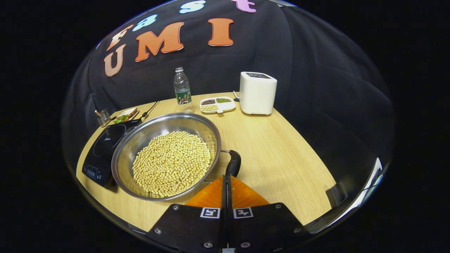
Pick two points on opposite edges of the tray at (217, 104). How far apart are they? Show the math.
Real span ≈ 15.2 cm
Opposite edges: (199, 106), (234, 103)
Span in the image = sqrt((234 - 199)^2 + (106 - 103)^2) = 35 px
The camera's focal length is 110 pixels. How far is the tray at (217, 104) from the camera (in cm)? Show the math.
Distance = focal length * real span / span in the image = 110 * 15.2 / 35 = 47.8 cm
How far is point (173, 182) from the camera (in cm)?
18.2
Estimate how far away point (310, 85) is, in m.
0.521
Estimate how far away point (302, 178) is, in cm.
18.8
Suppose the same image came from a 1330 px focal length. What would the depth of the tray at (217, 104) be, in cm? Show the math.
Distance = focal length * real span / span in the image = 1330 * 15.2 / 35 = 577.6 cm
